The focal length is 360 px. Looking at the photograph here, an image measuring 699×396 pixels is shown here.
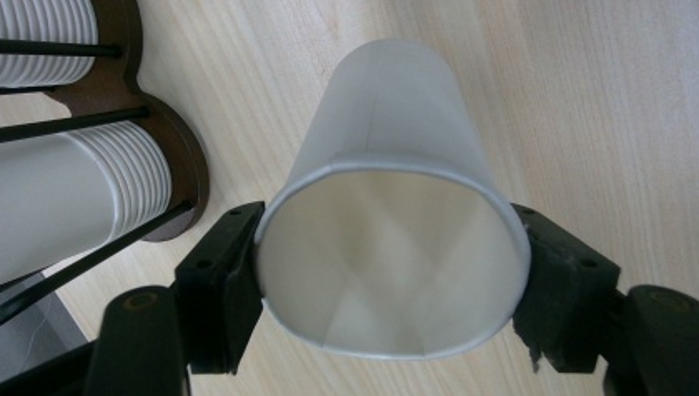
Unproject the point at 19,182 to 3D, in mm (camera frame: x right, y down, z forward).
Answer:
(-148, -7, 160)

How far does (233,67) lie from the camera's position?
0.695 feet

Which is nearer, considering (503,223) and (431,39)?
(503,223)

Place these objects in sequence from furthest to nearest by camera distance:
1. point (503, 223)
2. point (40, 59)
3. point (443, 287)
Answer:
1. point (40, 59)
2. point (443, 287)
3. point (503, 223)

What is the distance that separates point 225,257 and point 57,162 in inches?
6.34

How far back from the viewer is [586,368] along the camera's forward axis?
72mm

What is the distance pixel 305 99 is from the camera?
0.207 meters

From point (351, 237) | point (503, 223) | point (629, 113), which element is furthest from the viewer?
point (629, 113)

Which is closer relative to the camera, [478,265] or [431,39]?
[478,265]

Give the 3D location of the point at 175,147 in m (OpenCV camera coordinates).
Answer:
(-0.110, -0.032, 0.228)

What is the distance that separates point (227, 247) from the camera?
74mm

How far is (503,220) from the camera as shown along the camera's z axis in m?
0.071

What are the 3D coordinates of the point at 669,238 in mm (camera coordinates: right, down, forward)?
(162, 21, 182)

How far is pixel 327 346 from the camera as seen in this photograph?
0.090 metres

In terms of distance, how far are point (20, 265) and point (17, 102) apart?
0.561 feet

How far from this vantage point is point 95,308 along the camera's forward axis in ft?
1.080

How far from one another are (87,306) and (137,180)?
0.203m

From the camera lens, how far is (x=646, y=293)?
6.3cm

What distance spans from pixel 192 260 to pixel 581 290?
2.88 inches

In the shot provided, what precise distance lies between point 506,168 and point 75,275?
0.217 meters

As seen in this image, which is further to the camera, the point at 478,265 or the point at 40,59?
the point at 40,59

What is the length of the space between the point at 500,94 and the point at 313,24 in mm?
104

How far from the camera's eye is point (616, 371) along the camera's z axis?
6.5 centimetres
